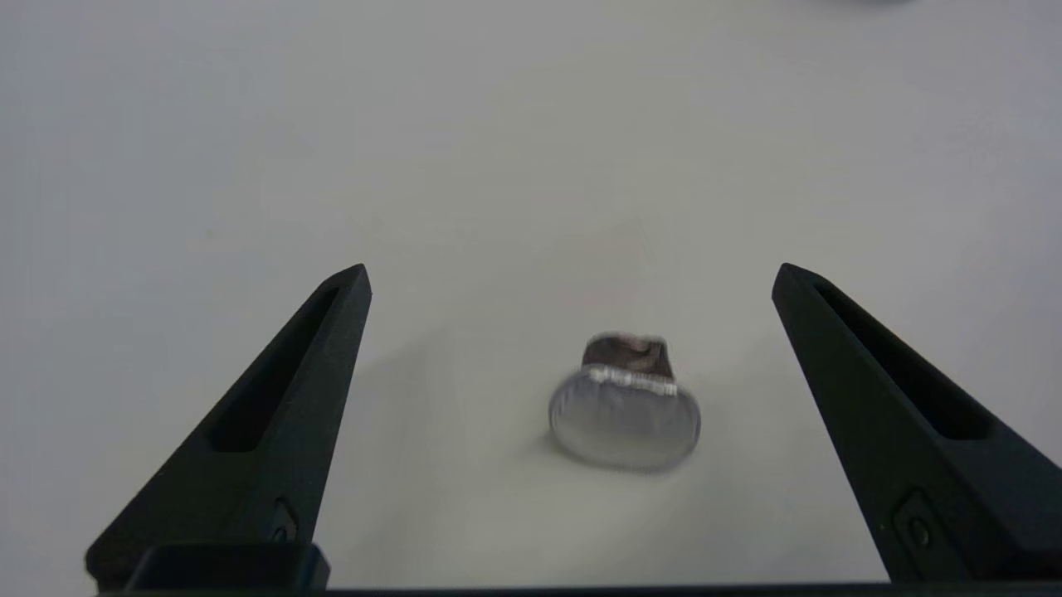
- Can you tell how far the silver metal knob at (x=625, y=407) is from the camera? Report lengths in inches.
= 4.9
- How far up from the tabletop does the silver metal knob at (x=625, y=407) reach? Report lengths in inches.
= 1.2
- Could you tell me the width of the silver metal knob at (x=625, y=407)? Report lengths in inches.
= 1.3
